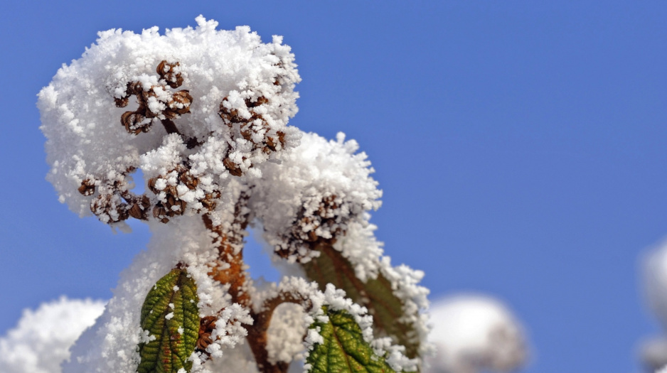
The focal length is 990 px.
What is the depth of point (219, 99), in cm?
24.4
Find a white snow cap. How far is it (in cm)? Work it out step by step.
Pixel: (163, 101)
Edges: (48, 156), (298, 75)
Span in the image = sqrt((298 - 48)^2 + (156 - 75)^2) = 263 px
Actual span ≈ 6.6 cm
Depth = focal length * actual span / span in the image = 990 * 6.6 / 263 = 24.8 cm
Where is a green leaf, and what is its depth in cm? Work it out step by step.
Pixel: (365, 295)
Edges: (316, 249), (417, 342)
Span in the image = sqrt((417 - 316)^2 + (342 - 249)^2) = 137 px
Actual span ≈ 4.3 cm
Depth = focal length * actual span / span in the image = 990 * 4.3 / 137 = 31.1 cm
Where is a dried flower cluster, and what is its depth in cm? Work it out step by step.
Pixel: (156, 101)
Edges: (124, 126), (182, 79)
Span in the image = sqrt((182 - 124)^2 + (126 - 79)^2) = 75 px
Actual span ≈ 1.8 cm
Depth = focal length * actual span / span in the image = 990 * 1.8 / 75 = 23.8 cm
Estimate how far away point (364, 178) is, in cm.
27.9
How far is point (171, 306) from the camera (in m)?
0.25
